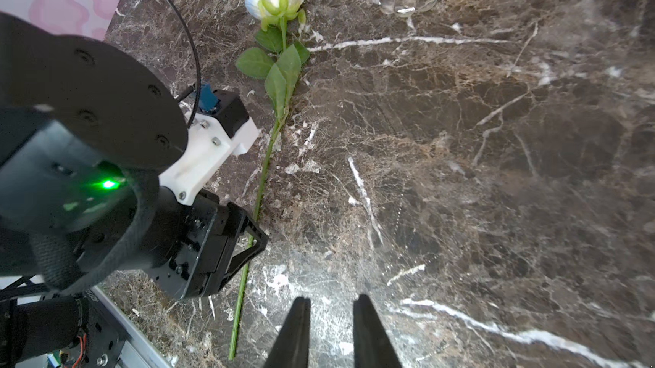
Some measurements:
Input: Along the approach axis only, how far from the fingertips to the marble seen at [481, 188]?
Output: About 0.127 meters
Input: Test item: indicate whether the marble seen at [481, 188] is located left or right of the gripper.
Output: Right
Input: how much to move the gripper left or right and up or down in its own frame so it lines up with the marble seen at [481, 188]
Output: Right 0.130 meters and down 0.027 meters
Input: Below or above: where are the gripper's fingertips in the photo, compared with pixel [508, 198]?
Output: Below
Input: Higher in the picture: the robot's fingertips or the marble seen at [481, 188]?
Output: The marble seen at [481, 188]
